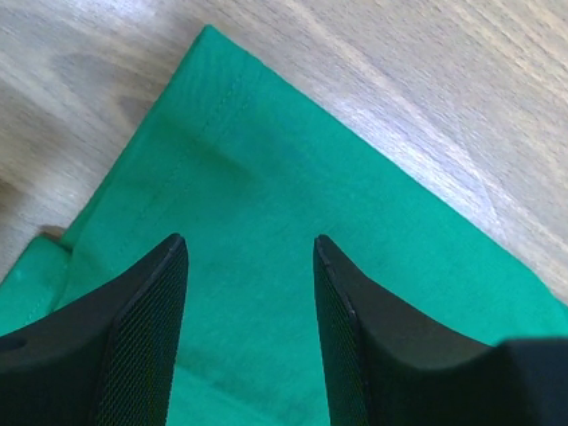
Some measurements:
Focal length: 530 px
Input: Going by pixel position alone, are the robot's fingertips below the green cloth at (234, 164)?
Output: Yes
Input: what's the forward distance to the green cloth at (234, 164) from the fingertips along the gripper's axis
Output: Roughly 0.040 m
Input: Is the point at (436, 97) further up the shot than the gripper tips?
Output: Yes
